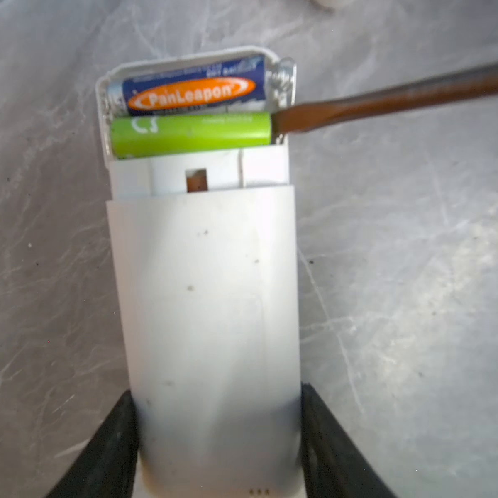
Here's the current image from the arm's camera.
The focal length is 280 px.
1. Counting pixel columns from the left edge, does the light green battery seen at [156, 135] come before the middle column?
yes
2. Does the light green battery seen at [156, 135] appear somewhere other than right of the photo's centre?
yes
